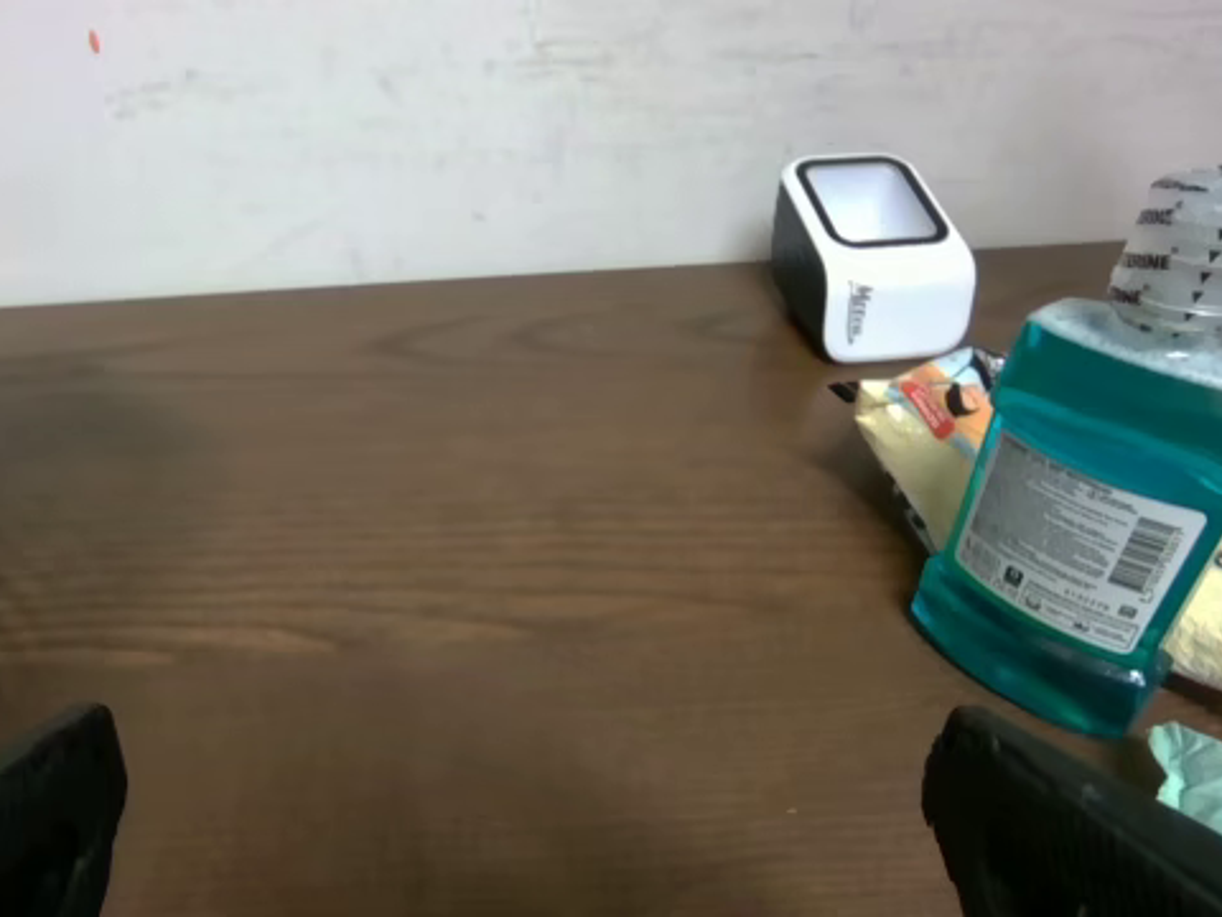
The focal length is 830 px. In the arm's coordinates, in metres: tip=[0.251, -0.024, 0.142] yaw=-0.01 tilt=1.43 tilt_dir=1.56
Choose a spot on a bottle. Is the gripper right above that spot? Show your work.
Bottle: at (1149, 411)
Spot straight below the gripper: below the picture
Error right in the picture ≈ 0.172 m
Error up in the picture ≈ 0.131 m
Picture right, in the arm's axes = (cos(yaw), sin(yaw)) = (cos(-0.01), sin(-0.01)) = (1.000, -0.010)
Picture up, in the arm's axes = (-sin(yaw), cos(yaw)) = (0.010, 1.000)
Move = error right × picture right + error up × picture up = 0.172 × (1.000, -0.010) + 0.131 × (0.010, 1.000) = (0.173, 0.129) m
Goal = tip + move = (0.251, -0.024) + (0.173, 0.129) = (0.424, 0.105) m
Length of the move = √(0.173² + 0.129²) = 0.216 m
Lined up (within 0.02 m)? 0.216 ≥ 0.02, so no
